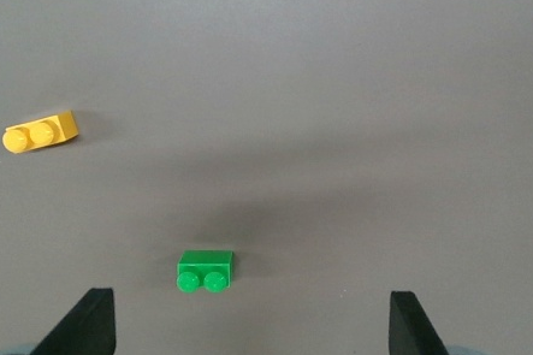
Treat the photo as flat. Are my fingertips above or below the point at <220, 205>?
below
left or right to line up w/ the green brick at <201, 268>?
left
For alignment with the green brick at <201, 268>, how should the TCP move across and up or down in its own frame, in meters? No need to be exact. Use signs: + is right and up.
(-0.09, -0.14)
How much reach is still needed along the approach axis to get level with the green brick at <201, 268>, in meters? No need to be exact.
0.38
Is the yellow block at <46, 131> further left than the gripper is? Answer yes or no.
yes
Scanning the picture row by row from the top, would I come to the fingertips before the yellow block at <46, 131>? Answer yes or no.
no
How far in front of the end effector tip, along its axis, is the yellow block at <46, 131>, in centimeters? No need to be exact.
35
